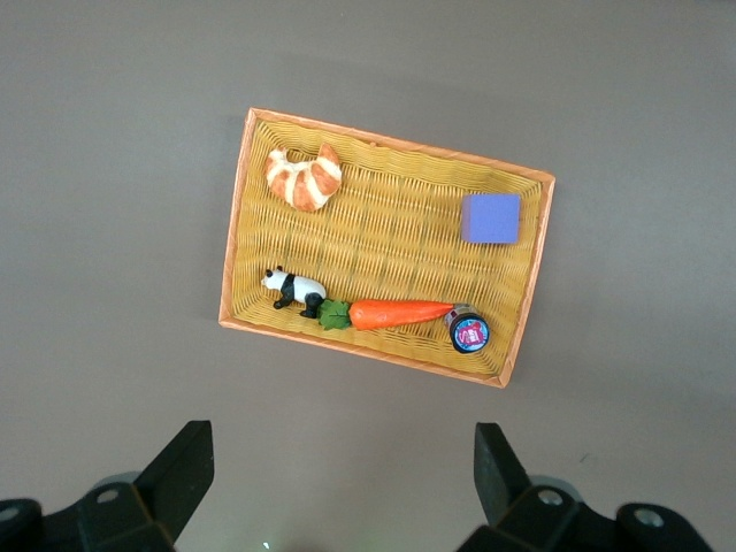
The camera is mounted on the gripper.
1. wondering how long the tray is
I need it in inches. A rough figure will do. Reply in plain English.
Taking its longest dimension, the tray measures about 16 in.
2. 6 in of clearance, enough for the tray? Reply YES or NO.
NO.
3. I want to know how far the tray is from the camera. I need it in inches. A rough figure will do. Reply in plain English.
Along the camera's viewing axis, the tray is 25 in out.
